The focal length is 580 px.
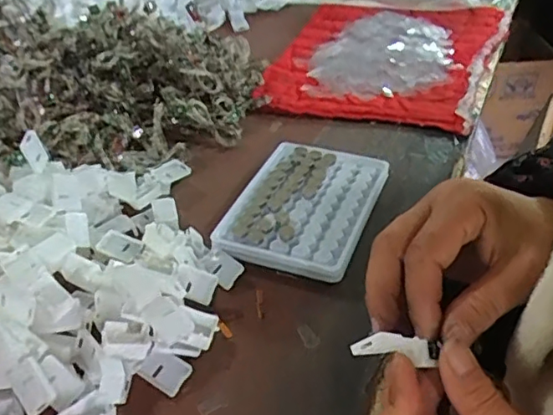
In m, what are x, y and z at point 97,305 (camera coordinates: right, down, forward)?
(-0.111, 0.061, 0.366)

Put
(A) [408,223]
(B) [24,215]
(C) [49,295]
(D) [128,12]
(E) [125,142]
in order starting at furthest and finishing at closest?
1. (D) [128,12]
2. (E) [125,142]
3. (B) [24,215]
4. (C) [49,295]
5. (A) [408,223]

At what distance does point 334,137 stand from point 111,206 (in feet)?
0.672

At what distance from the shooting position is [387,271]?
0.290 metres

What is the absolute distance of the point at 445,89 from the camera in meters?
0.570

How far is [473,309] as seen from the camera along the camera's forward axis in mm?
274

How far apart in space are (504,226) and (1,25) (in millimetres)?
489

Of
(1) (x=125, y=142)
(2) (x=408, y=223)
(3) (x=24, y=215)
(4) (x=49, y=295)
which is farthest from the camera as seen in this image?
(1) (x=125, y=142)

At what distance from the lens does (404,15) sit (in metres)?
0.701

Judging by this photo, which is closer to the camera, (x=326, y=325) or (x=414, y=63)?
(x=326, y=325)

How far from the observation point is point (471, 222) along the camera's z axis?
283mm

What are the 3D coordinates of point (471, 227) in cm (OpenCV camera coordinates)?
(9.7, 1.0, 28.3)

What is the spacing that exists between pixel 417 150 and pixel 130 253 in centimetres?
25.6

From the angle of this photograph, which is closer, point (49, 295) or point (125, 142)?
point (49, 295)

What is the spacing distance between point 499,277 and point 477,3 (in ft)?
1.852

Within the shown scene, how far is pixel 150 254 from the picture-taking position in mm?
385

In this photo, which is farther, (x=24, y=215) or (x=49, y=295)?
(x=24, y=215)

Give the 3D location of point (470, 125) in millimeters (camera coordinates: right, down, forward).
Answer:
(178, -75, 523)

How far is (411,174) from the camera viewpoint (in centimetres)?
47.2

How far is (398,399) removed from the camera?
0.836 ft

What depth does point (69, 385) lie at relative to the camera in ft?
1.052

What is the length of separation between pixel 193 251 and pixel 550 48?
56.38 inches

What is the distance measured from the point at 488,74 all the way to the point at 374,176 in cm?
24.3
